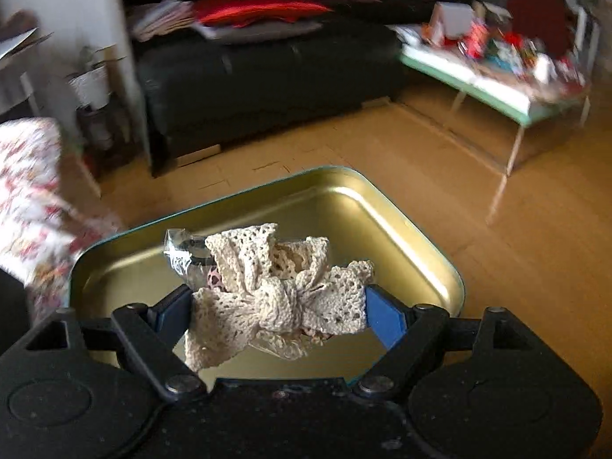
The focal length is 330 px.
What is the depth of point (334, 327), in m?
0.120
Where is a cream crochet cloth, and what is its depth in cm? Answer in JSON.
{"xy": [284, 289], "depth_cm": 11.9}
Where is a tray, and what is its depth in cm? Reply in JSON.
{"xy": [335, 204], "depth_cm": 32.0}
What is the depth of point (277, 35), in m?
0.909
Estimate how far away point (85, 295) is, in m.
0.249
